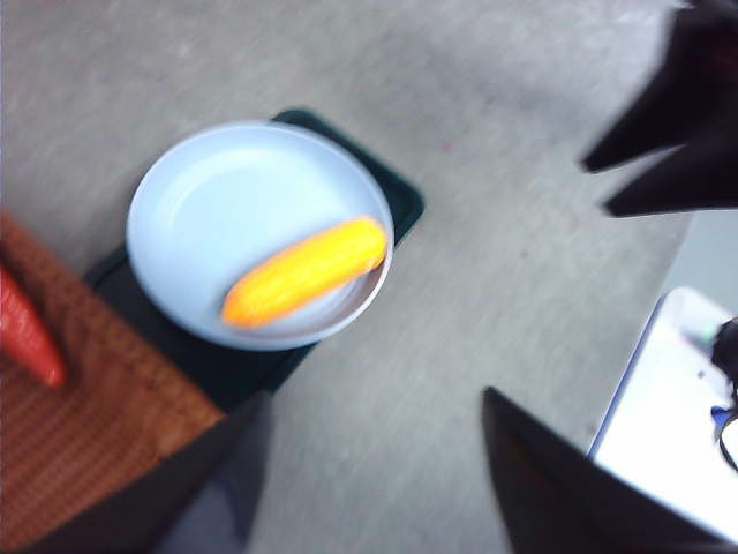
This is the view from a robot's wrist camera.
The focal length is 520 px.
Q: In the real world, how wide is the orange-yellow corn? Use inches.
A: ~1.9 inches
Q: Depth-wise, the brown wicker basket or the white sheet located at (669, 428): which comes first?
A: the brown wicker basket
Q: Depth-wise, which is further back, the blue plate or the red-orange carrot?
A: the blue plate
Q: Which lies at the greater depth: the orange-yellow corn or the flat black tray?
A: the flat black tray
